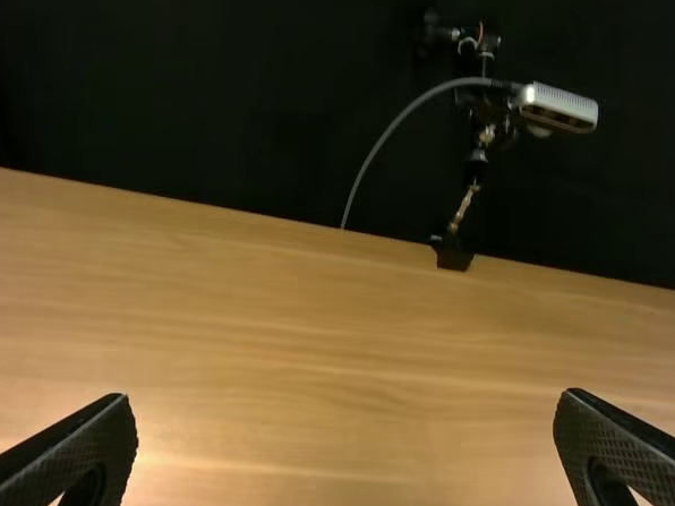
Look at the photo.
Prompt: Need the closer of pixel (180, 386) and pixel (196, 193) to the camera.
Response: pixel (180, 386)

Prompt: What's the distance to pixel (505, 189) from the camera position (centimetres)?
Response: 73.3

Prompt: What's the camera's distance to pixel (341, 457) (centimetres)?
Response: 38.7

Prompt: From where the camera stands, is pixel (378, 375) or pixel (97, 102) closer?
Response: pixel (378, 375)

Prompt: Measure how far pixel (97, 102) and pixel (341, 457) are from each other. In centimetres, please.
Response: 55.7

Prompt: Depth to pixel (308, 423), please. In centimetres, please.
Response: 40.4

